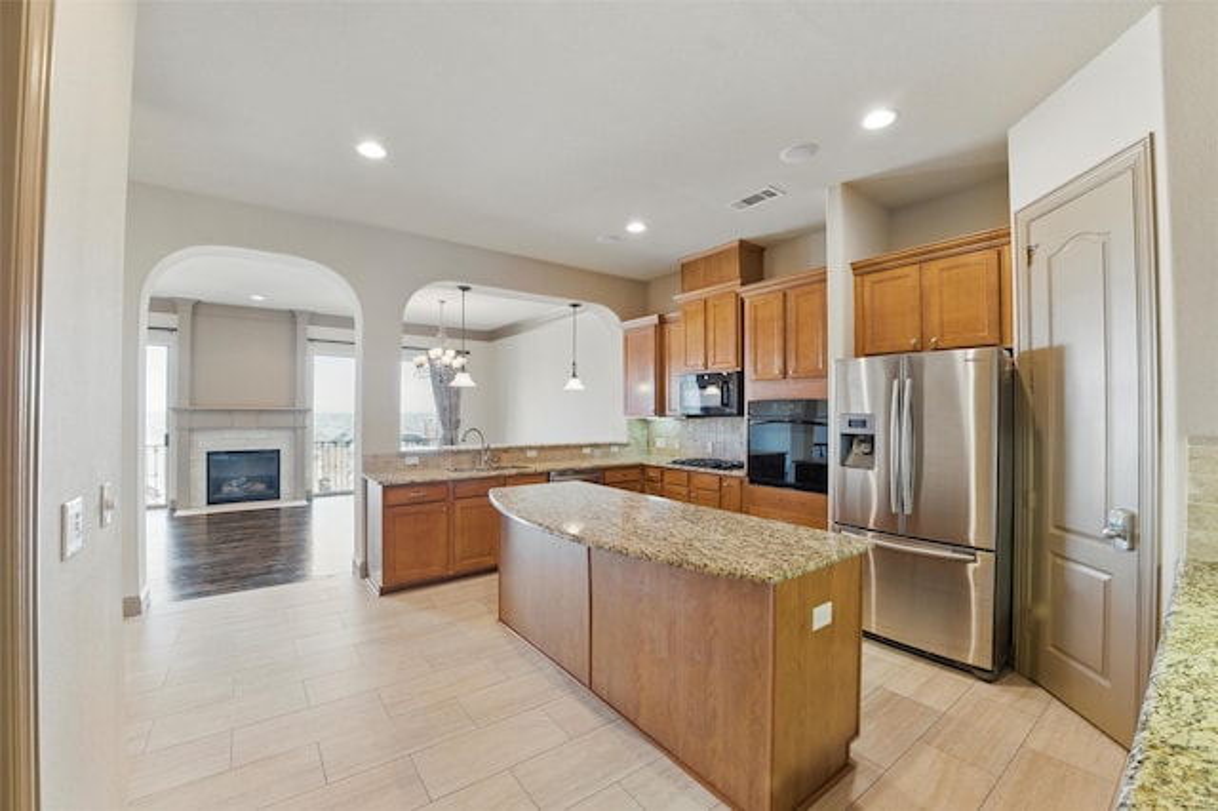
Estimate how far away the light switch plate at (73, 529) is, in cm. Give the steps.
Endpoints: (72, 498), (71, 557)
True size ≈ 13.5 cm
Size in the image = sqrt((72 - 71)^2 + (557 - 498)^2) = 59 px
Focal length ≈ 510 px
Distance from the camera = focal length * true size / size in the image = 510 * 13.5 / 59 = 116.7 cm
